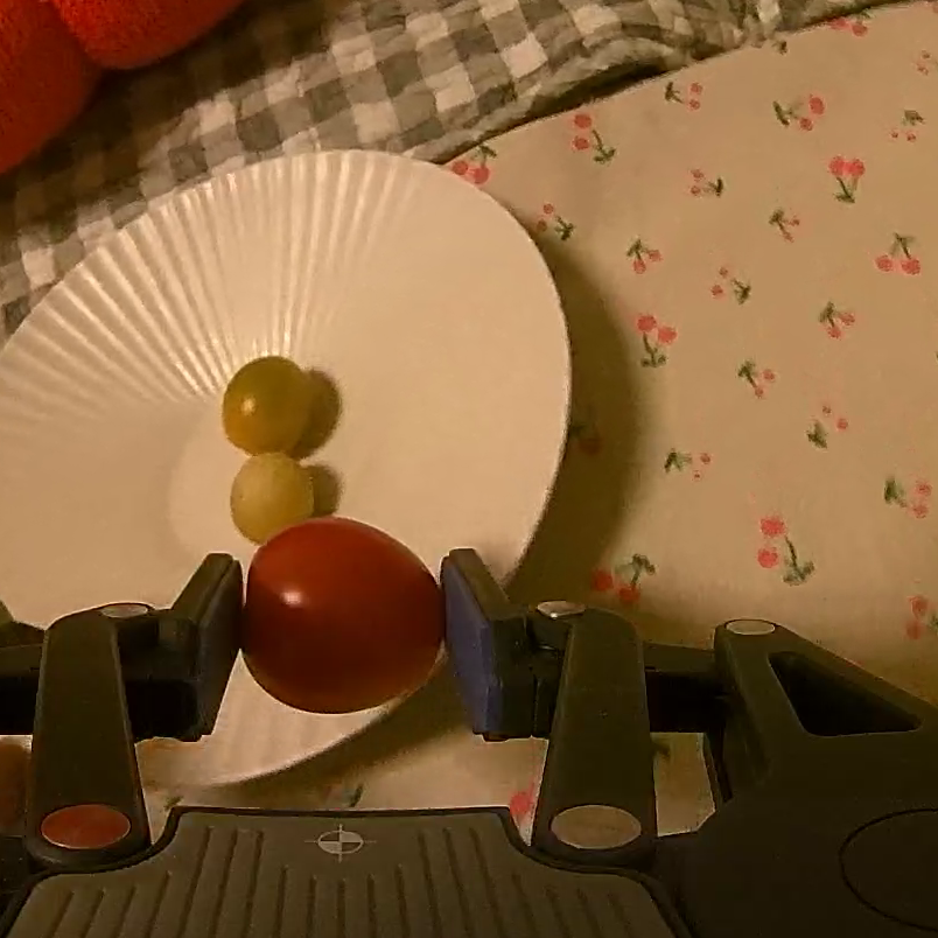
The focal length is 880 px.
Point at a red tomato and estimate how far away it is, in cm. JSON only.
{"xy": [344, 617], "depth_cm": 12.4}
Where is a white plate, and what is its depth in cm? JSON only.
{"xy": [377, 270], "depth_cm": 27.8}
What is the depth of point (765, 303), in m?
0.238
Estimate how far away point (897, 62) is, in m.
0.248
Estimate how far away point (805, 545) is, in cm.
19.5
